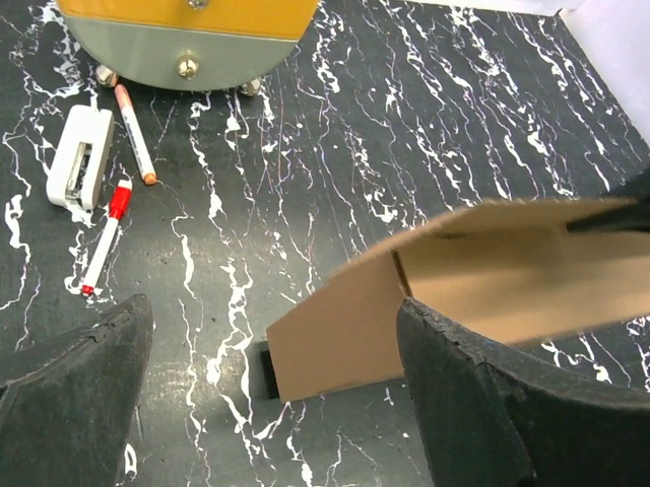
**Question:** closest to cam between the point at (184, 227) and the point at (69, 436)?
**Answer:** the point at (69, 436)

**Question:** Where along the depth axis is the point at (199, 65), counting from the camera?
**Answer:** about 43.0 centimetres

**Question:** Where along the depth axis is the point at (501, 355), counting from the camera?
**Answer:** about 9.5 centimetres

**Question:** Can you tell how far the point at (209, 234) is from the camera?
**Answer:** about 41.3 centimetres

